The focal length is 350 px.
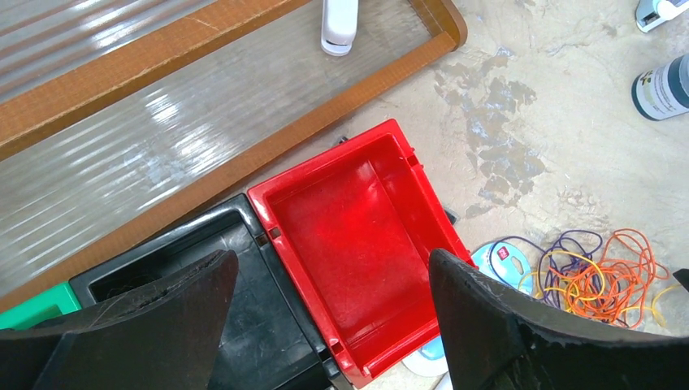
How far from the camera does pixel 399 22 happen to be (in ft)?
1.22

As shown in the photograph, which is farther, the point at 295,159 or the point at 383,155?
the point at 295,159

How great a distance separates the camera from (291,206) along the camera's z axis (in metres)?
0.32

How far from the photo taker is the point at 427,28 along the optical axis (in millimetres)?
377

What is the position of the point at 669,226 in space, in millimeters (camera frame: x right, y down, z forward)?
(391, 34, 422)

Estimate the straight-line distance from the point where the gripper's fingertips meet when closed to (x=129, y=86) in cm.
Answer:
12.6

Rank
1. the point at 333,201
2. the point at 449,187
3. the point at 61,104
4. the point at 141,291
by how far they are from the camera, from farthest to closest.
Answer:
1. the point at 449,187
2. the point at 333,201
3. the point at 61,104
4. the point at 141,291

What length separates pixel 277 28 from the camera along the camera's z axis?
34.4 centimetres

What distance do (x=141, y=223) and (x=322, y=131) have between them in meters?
0.17

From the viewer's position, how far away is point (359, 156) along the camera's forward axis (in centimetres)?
27.5

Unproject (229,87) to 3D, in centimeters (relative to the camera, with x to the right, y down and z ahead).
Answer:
(-11.4, -10.5, 32.9)

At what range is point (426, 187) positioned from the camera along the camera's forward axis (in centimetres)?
25.7

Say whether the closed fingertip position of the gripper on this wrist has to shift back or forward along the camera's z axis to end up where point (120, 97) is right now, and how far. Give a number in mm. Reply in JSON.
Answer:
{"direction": "forward", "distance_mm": 19}

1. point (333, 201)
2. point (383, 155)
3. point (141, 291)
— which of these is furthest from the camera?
point (333, 201)

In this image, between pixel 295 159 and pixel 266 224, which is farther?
pixel 295 159

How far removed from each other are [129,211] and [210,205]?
6.9 cm

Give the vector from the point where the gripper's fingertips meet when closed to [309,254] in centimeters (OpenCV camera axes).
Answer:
(-2.8, 2.6, 16.7)

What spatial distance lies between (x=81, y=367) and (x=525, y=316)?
0.289 ft

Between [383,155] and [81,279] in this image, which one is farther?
[383,155]

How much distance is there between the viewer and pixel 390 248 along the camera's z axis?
333 millimetres

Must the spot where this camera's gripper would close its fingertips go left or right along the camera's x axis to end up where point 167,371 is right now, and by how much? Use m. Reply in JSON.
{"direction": "left", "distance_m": 0.040}

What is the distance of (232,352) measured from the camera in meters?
0.30

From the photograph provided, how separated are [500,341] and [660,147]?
1.666 feet

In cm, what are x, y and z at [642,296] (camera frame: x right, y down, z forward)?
(33.9, 11.3, 40.0)

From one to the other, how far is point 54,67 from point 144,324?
12.94 inches

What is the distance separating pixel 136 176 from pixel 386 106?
24.5 cm

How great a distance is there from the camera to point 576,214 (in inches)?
15.57
